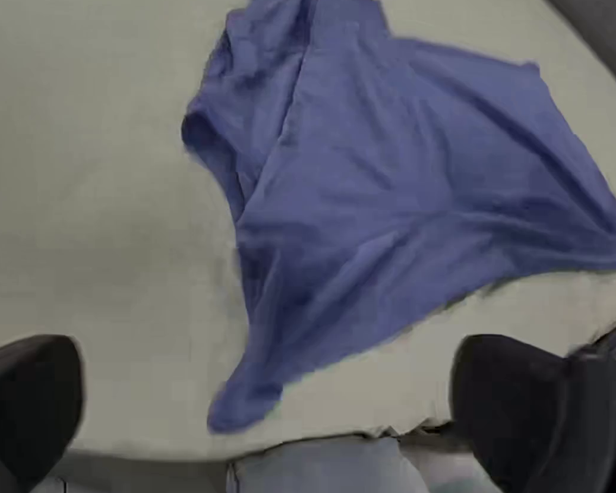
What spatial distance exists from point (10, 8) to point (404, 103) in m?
0.55

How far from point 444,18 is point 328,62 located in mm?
324

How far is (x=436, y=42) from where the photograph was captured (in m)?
0.42

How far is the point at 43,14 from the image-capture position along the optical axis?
26.2cm

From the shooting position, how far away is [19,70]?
0.23 m

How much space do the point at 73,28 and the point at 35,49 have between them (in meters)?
0.05

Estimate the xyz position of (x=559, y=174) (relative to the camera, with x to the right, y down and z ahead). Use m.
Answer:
(0.343, -0.075, 0.374)

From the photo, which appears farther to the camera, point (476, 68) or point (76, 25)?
point (476, 68)

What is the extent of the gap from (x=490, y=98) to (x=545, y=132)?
0.329ft

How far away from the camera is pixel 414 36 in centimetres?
41.4

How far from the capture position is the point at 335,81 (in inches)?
12.93

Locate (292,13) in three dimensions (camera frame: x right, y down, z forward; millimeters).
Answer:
(-13, -296, 363)

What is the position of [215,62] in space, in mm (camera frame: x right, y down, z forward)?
(-92, -186, 298)

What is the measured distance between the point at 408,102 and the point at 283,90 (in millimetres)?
143

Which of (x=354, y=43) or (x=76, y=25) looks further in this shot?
(x=354, y=43)

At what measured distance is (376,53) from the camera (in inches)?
14.56

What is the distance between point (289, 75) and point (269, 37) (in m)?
0.07

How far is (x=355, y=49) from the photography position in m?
0.36

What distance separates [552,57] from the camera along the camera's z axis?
0.57m

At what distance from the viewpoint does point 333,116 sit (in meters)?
0.30
